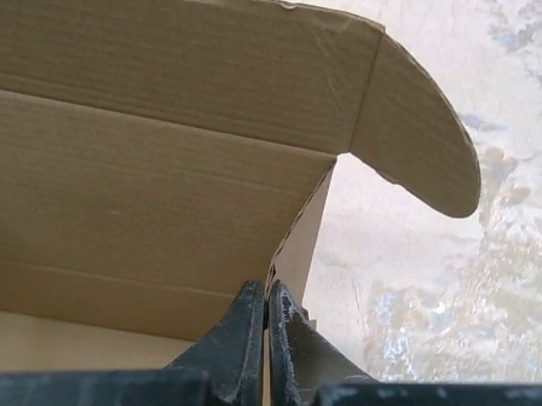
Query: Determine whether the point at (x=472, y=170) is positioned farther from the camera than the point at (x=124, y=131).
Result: no
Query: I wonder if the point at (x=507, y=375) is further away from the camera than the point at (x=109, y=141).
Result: yes
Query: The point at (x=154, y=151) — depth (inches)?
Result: 6.2 in
